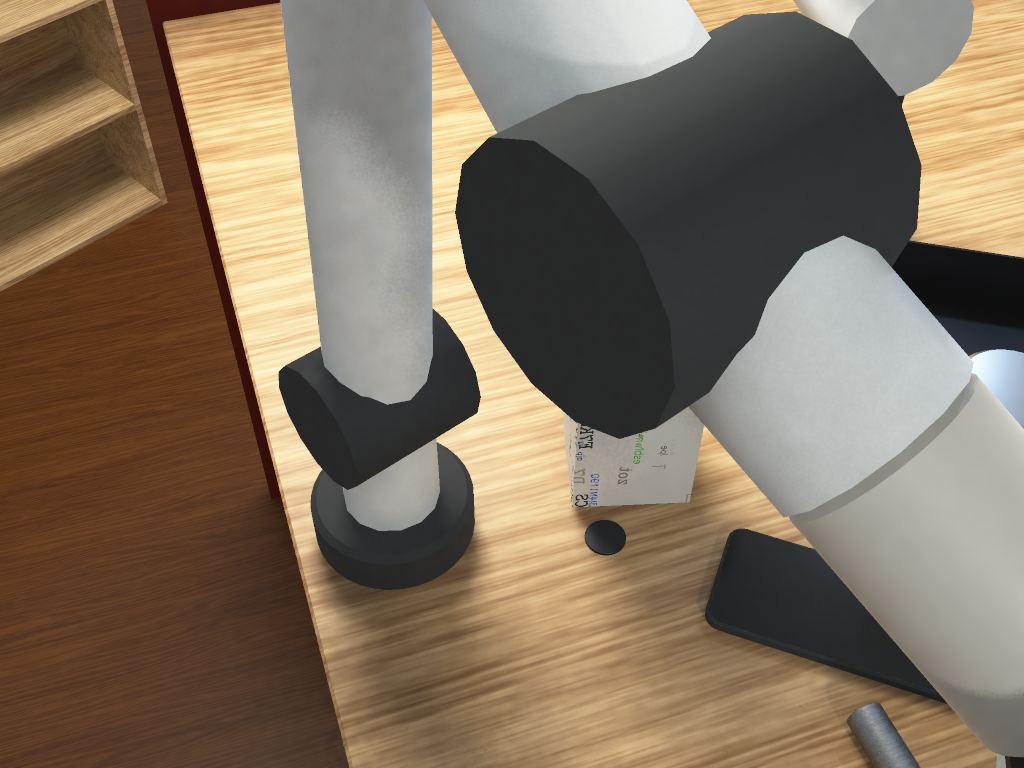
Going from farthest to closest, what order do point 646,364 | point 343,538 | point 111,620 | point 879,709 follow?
point 111,620 → point 343,538 → point 879,709 → point 646,364

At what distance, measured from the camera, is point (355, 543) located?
2.236 feet

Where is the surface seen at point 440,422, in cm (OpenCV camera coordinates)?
(-3.9, 2.1, 62.7)

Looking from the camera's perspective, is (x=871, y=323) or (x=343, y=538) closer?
(x=871, y=323)

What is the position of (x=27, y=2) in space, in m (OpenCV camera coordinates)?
(-0.770, -0.606, 1.840)

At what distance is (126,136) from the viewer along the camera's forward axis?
2123 millimetres

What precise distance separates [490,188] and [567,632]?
45.8 cm

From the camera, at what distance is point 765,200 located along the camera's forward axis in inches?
9.72

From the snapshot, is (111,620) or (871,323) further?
(111,620)

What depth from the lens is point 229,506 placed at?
1.70 meters

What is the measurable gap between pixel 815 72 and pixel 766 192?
0.118 ft

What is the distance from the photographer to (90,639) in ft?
5.10

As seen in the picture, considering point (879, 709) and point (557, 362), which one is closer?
point (557, 362)

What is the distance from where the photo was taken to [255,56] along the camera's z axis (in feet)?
3.61

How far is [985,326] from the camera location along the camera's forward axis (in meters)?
0.85

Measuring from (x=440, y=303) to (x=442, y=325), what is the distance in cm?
24.8

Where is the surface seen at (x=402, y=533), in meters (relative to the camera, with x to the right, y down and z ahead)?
(-0.065, 0.089, 0.686)

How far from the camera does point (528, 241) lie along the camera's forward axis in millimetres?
264

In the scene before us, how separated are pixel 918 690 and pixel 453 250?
1.541 ft

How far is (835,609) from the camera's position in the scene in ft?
2.24

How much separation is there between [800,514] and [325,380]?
361mm

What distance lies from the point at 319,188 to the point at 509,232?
9.64 inches

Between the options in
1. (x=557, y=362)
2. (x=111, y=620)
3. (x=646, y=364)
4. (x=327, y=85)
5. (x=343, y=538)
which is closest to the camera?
(x=646, y=364)
